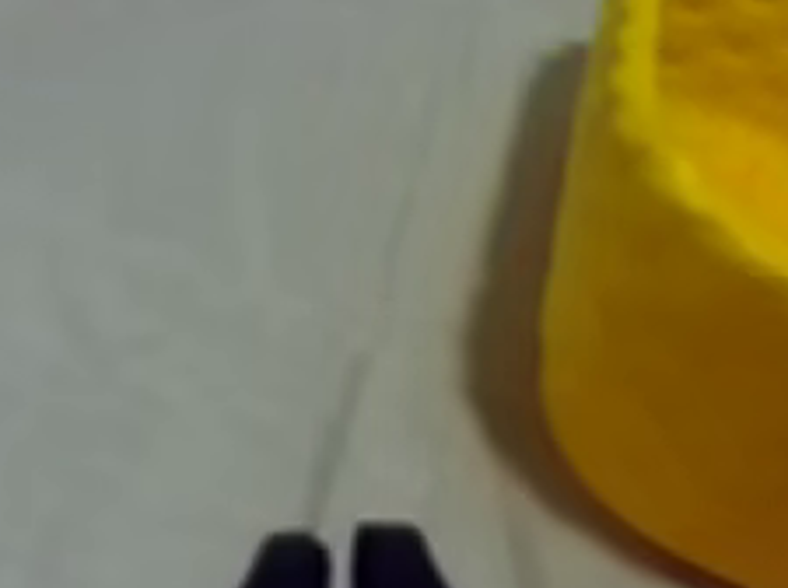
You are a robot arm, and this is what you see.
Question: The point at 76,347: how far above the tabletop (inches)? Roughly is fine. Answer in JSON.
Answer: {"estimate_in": 0}

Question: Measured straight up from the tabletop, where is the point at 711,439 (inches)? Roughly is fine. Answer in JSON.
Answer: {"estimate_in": 2}

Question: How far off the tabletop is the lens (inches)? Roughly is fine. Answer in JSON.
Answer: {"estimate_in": 10}

